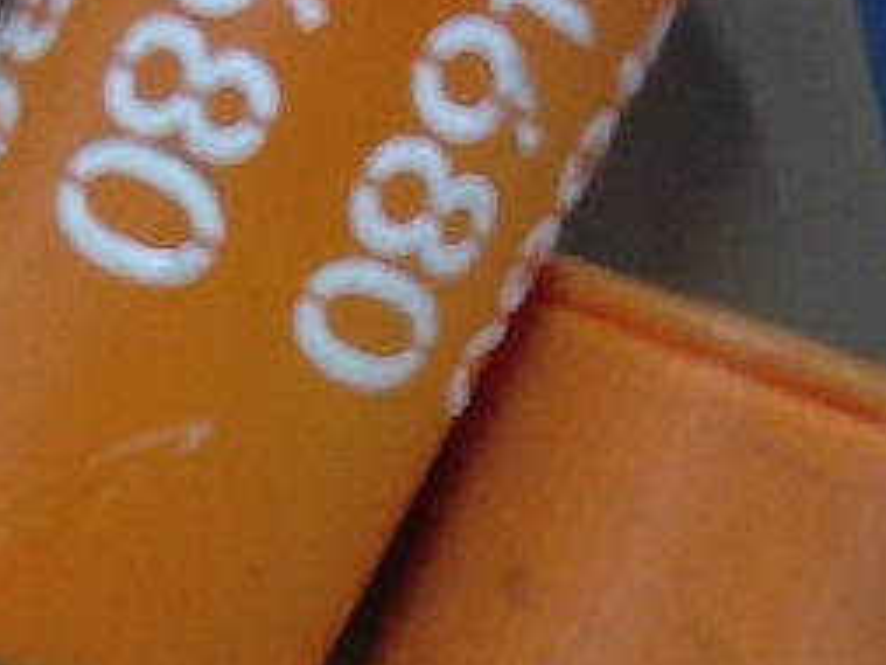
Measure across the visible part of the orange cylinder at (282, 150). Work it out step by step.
Actual size ≈ 4.4 cm
Edge pixels: (11, 5), (527, 281)
Size in the image = √((527 - 11)² + (281 - 5)²) = 585 px
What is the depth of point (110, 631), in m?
0.119
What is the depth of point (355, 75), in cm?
11.0
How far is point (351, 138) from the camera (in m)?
0.111
